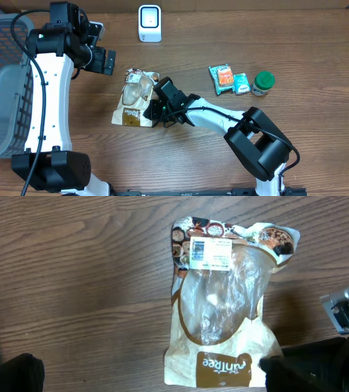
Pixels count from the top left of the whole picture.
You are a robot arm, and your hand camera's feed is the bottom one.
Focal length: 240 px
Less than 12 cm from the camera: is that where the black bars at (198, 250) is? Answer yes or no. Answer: No.
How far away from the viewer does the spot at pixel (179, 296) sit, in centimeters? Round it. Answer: 31
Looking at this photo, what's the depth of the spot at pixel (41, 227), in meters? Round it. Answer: 0.30
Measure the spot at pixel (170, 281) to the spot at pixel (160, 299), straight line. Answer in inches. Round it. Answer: 1
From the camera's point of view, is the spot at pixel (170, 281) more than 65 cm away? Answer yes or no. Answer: No.
